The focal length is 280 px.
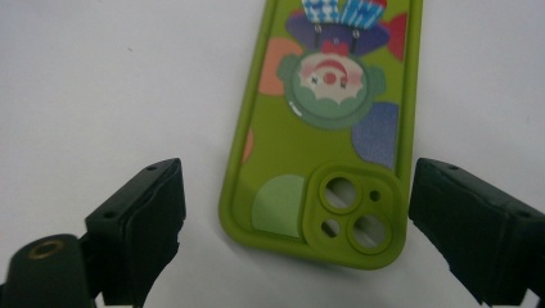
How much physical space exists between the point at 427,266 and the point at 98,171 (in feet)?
0.520

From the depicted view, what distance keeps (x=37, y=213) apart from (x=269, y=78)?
0.128m

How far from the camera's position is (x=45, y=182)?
5.38 inches

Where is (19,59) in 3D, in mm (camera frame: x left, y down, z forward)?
(143, -54, 158)

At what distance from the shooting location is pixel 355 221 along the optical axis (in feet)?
0.392

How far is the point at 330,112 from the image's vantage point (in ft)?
0.420

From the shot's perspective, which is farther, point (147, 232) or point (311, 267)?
point (311, 267)

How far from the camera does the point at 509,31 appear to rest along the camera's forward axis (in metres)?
0.149

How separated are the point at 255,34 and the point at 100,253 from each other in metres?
0.133

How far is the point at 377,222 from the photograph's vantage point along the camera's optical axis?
0.120 meters

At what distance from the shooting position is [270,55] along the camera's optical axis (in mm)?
138

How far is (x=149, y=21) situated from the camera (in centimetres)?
16.1

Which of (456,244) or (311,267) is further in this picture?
(311,267)

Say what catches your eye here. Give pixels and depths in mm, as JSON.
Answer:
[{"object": "green phone case", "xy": [324, 136], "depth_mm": 125}]

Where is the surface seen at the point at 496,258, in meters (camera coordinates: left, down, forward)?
(-0.052, 0.024, 0.064)

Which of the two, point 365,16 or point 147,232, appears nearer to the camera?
point 147,232

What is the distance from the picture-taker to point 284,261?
4.80 inches

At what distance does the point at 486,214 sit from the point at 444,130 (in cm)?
8.1
